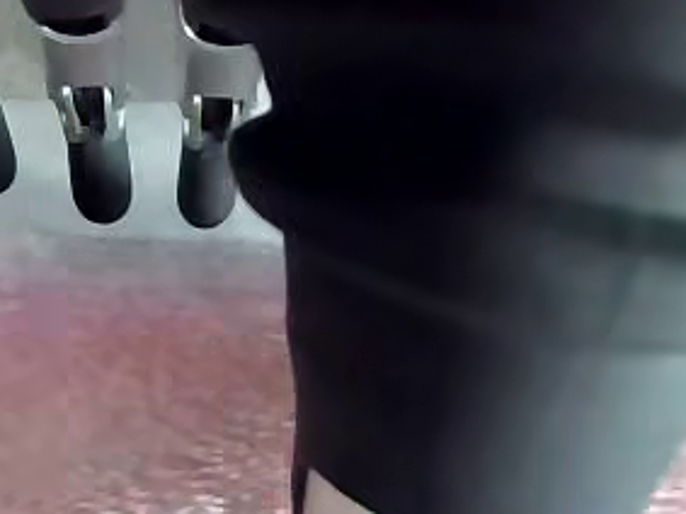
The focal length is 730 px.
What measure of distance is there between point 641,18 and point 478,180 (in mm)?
13

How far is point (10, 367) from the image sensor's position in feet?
0.547

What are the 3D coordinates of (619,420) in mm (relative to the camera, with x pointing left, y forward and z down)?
(-21, 58, 13)

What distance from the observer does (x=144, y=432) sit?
16.4 cm

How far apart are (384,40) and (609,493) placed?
4.0cm

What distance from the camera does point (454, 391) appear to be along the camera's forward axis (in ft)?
0.183

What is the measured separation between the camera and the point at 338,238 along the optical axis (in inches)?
2.23

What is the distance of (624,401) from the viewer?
58 millimetres

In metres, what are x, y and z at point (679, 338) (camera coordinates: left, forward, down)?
(-0.024, 0.056, 0.006)

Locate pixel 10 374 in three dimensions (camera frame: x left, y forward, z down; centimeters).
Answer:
(8.1, 16.6, 2.8)

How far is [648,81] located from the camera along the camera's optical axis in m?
0.049

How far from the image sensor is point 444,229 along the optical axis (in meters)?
0.052

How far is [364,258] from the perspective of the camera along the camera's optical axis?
56mm

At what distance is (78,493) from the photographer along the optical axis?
6.12 inches

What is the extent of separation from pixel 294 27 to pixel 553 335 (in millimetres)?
29

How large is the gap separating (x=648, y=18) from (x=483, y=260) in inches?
0.69
